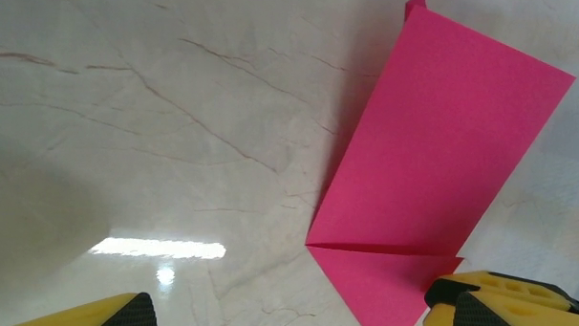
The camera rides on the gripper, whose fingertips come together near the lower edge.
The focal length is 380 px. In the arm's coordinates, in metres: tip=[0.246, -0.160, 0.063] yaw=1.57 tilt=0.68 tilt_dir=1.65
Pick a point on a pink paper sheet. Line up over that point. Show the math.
Pink paper sheet: pixel (460, 104)
Going straight down, the gripper lands at: (212, 231)
Offset right in the image ~ 0.091 m
Offset up in the image ~ 0.036 m
Image right, in the arm's axes = (cos(yaw), sin(yaw)) = (cos(1.57), sin(1.57)) = (0.001, 1.000)
Image up, in the arm's axes = (-sin(yaw), cos(yaw)) = (-1.000, 0.001)
Move = offset right * image right + offset up * image up = 0.091 * (0.001, 1.000) + 0.036 * (-1.000, 0.001) = (-0.036, 0.091) m
Goal = tip + move = (0.246, -0.160) + (-0.036, 0.091) = (0.210, -0.069) m
Length of the move = sqrt((-0.036)**2 + 0.091**2) = 0.098 m
Lined up to begin with (within 0.02 m)? 0.098 >= 0.02, so no
